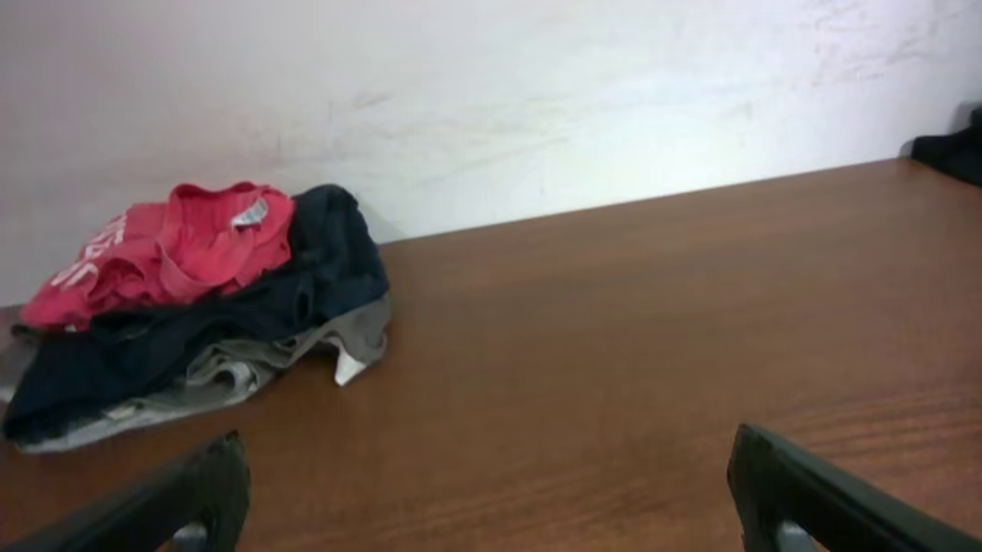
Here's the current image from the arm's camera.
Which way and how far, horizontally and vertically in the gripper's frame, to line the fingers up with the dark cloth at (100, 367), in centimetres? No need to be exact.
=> 29 cm to the left, 15 cm down.
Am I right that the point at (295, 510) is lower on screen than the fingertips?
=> Yes.
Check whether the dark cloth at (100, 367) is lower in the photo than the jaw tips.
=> No.
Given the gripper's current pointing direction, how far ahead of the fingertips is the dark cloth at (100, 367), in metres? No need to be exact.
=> Around 0.23 m.
